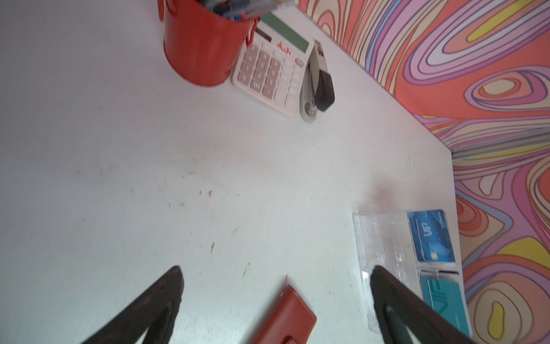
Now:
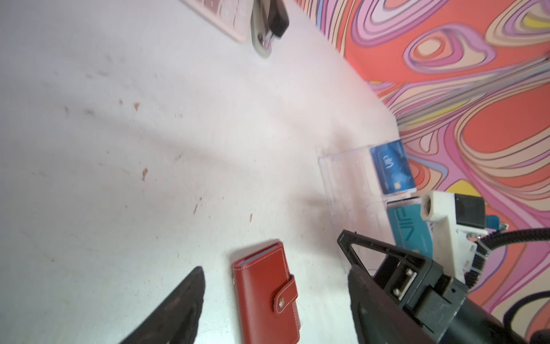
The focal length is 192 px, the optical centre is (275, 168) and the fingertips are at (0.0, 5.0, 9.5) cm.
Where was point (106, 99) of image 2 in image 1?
[192, 192]
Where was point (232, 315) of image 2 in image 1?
out of view
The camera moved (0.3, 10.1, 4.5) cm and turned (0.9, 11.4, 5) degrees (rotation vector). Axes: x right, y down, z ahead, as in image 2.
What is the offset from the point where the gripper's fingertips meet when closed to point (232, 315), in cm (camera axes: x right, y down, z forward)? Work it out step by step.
Match in image 1: out of view, so can't triangulate
Estimated depth ≈ 19.9 cm
Right of the camera ≈ -4.5 cm
Down from the camera ≈ 14.2 cm
From the fingertips = (right, down, depth) - fingertips = (-4.5, 14.2, 19.9) - (0.0, 5.0, 9.5) = (-4.5, 9.2, 10.4) cm
Between the fingers? no
